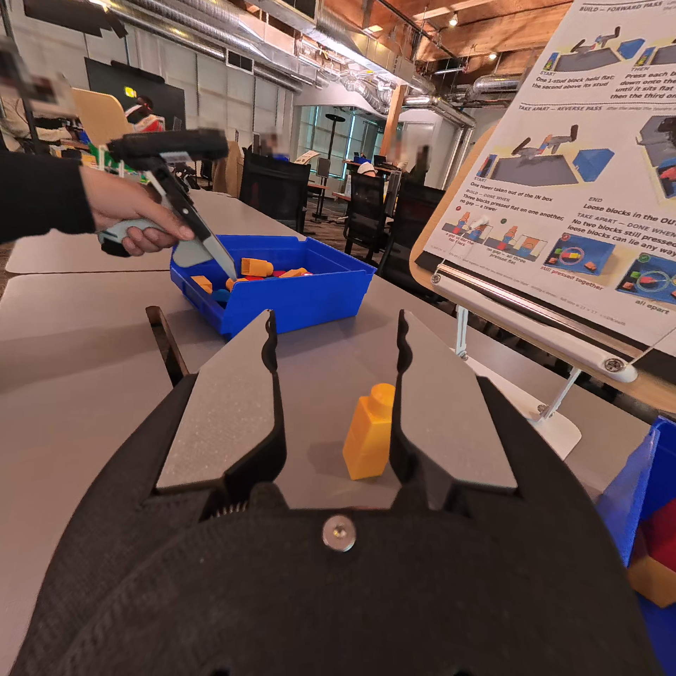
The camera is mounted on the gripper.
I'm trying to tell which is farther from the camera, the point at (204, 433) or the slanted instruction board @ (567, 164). The slanted instruction board @ (567, 164)
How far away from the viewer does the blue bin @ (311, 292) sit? 44.6 centimetres
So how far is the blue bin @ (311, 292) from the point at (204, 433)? 38.6 centimetres
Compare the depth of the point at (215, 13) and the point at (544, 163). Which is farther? The point at (215, 13)
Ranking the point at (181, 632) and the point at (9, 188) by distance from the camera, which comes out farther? The point at (9, 188)
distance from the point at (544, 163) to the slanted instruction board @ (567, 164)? 2.2 centimetres
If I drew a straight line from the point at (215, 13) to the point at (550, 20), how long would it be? 484.5 centimetres
